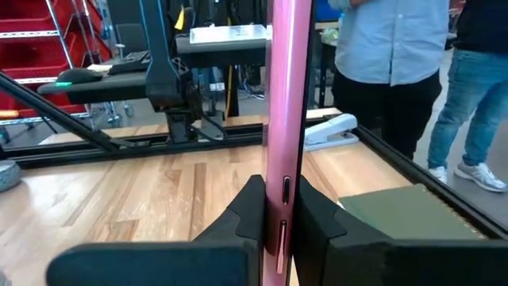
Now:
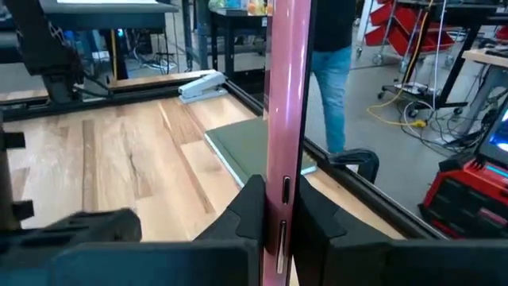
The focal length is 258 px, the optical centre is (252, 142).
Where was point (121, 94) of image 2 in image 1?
[235, 136]
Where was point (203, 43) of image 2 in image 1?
[312, 75]
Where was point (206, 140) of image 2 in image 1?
hidden
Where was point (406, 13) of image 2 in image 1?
out of view
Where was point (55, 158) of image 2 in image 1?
[164, 211]
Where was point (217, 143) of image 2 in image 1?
hidden
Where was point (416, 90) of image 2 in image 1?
out of view
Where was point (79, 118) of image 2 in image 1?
[193, 161]
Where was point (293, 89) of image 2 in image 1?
moved
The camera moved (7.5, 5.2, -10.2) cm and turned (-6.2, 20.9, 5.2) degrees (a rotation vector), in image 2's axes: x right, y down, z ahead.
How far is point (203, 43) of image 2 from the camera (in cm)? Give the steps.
In image 1: (312, 75)
Lens distortion: small
Without the rotation = (312, 75) rotated by (6.2, -20.9, -5.2) degrees = (209, 44)
Parallax in x = 209 - 203 = 6 px, too small to triangulate
Depth by eye: about 258.0 cm
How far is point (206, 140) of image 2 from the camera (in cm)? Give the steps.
In image 1: hidden, so can't triangulate
Depth by eye: about 47.5 cm
